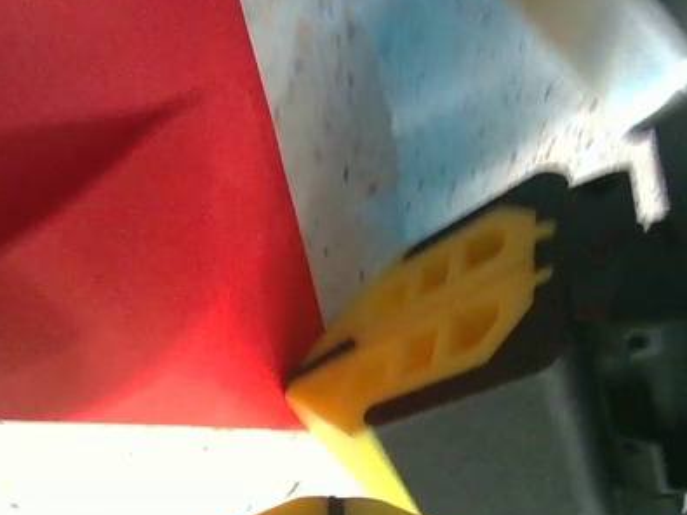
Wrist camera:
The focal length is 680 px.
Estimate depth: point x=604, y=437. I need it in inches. I'd estimate 4.1in.
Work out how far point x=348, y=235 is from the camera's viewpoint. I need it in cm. That's 14.8cm.
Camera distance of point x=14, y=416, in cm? Point x=14, y=416 sits about 10.5cm away.
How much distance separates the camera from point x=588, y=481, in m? 0.106m, roughly.
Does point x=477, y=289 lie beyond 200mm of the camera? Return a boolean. False
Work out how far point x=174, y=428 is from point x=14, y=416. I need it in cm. Just about 3.2cm.
